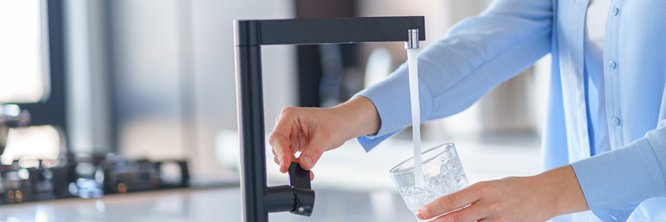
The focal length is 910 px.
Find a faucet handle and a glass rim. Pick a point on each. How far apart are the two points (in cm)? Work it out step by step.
Faucet handle: at (301, 190), depth ≈ 99.1 cm
Glass rim: at (414, 166), depth ≈ 101.9 cm
Offset in the image plane ≈ 12.8 cm
Depth offset = 101.9 − 99.1 = 2.8 cm
Total distance = √(offset in the image plane² + depth offset²) = √(12.8² + 2.8²) = 13.1 cm
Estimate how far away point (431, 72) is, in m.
1.32
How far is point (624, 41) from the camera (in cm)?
125.7
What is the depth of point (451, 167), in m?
1.05
